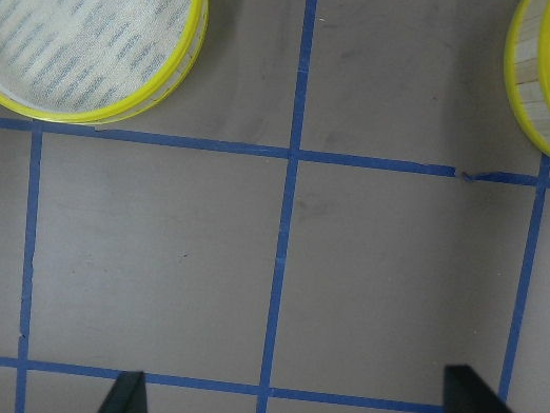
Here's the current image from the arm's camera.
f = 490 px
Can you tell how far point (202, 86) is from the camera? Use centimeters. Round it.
45 cm
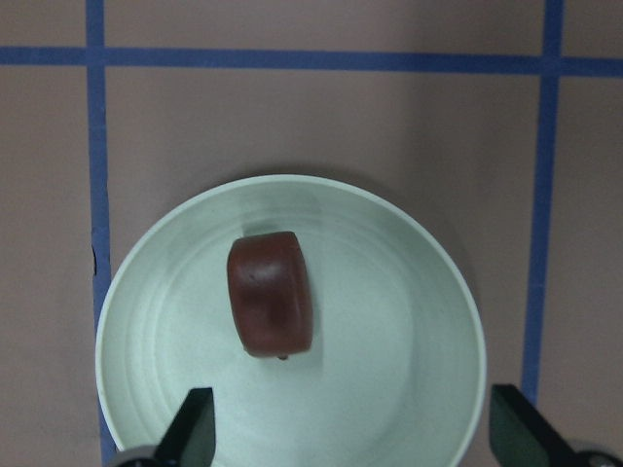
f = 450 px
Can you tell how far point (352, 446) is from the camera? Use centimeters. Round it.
25 cm
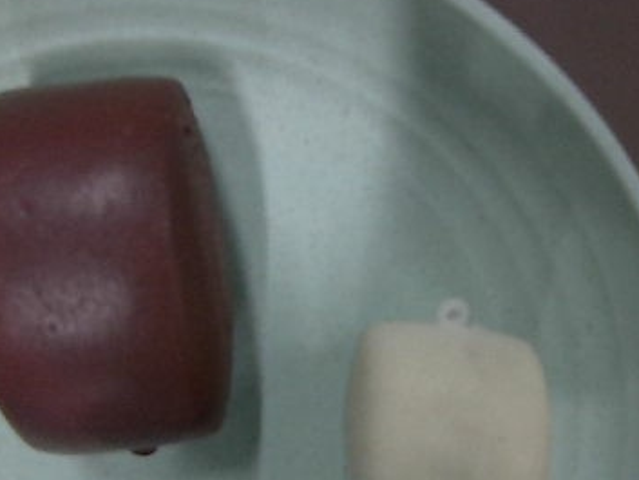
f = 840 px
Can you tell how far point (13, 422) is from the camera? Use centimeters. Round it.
13 cm
